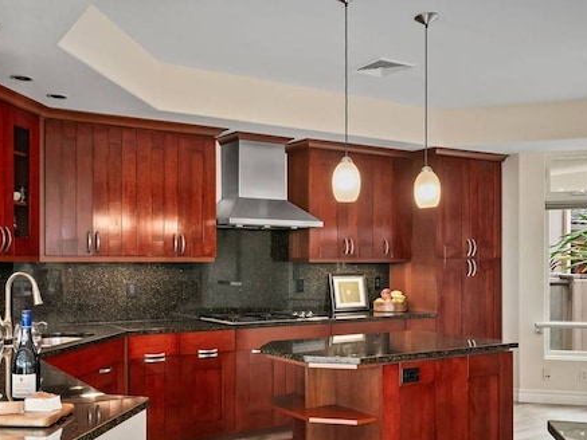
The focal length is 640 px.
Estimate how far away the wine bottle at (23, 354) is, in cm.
199.4
